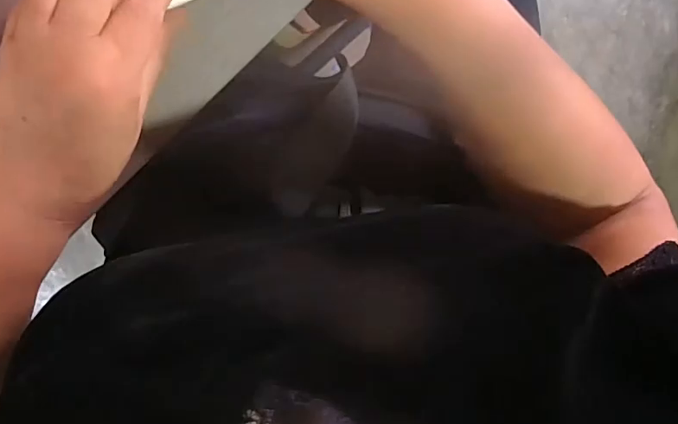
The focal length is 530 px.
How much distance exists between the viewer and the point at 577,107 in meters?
0.268

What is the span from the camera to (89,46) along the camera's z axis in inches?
7.79

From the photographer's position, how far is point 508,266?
9.45 inches

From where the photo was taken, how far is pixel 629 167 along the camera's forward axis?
282mm

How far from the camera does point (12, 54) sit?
0.193m

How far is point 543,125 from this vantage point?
0.874 ft
